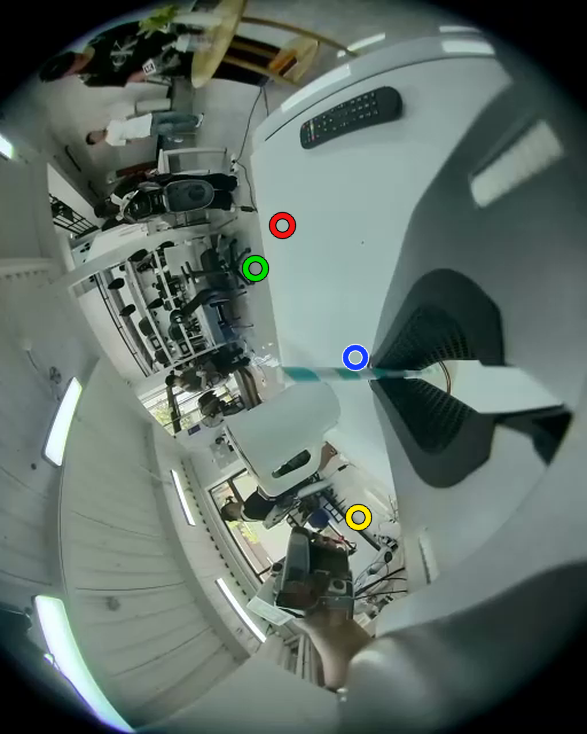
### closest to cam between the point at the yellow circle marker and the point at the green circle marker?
point at the green circle marker

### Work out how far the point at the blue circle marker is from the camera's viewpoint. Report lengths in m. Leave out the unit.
0.297

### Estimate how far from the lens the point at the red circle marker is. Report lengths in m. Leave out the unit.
0.278

